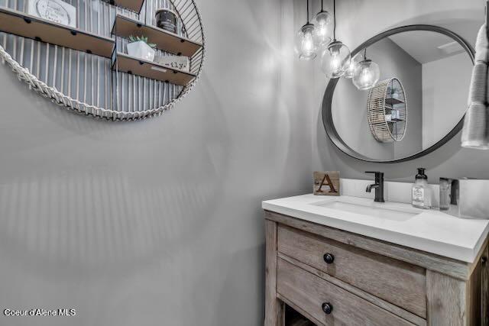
The round mirror with black frame near 402,96 is approximately 70.8 centimeters in width.
Of the two, the round mirror with black frame near 402,96 and the vanity drawer near 358,268, the farther is the round mirror with black frame.
